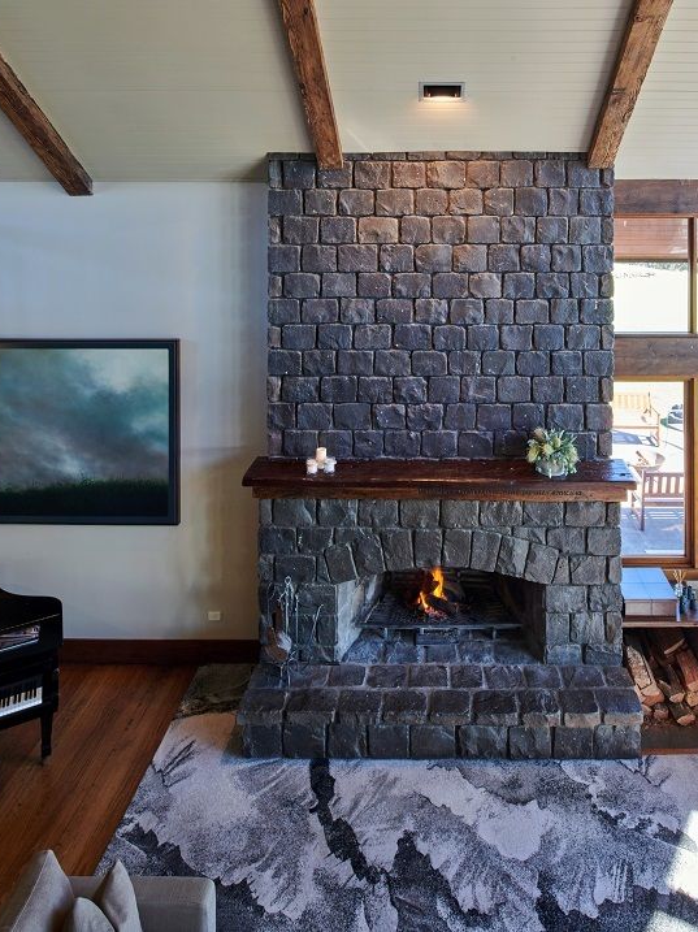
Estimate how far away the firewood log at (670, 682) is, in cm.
628.9
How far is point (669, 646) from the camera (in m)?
6.590
